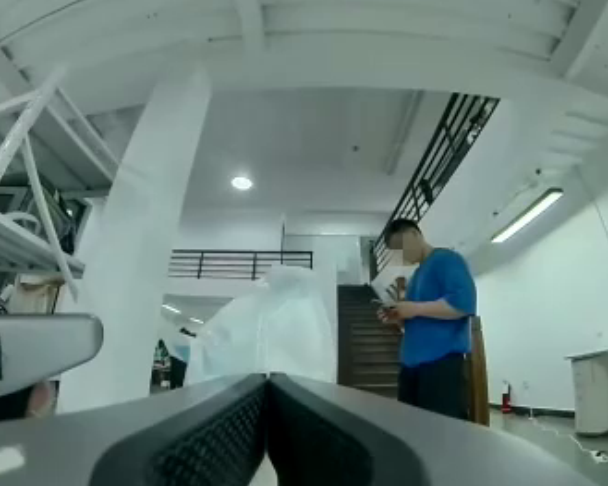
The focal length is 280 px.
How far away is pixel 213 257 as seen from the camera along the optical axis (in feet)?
22.156

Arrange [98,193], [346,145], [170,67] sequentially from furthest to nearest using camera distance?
[346,145]
[170,67]
[98,193]

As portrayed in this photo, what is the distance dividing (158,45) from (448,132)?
3.199m

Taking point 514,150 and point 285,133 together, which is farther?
point 285,133

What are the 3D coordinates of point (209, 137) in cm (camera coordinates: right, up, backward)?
(-198.5, 226.9, -553.2)

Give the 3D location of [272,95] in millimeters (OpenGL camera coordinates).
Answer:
(-528, 2691, -4698)

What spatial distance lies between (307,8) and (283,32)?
20.3cm

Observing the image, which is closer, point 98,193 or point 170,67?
point 98,193

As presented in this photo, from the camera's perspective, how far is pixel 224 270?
663.5 cm

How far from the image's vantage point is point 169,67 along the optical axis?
130.1 cm

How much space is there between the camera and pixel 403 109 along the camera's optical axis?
505.0 centimetres

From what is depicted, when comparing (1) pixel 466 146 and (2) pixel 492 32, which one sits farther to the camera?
(1) pixel 466 146

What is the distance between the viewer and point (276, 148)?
5.926 m

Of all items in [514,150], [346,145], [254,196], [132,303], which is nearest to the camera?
[132,303]

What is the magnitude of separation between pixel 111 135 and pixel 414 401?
18.634 ft

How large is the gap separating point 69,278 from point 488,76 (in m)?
2.329

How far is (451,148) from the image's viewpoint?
313.3 centimetres

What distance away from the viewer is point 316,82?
1476 millimetres

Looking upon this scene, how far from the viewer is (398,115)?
5.172 metres

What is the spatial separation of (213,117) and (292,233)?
3.465 metres

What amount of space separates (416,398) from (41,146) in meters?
1.999

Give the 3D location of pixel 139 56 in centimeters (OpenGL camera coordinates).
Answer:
(-103.8, 122.3, -141.8)

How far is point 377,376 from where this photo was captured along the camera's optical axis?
3.181m
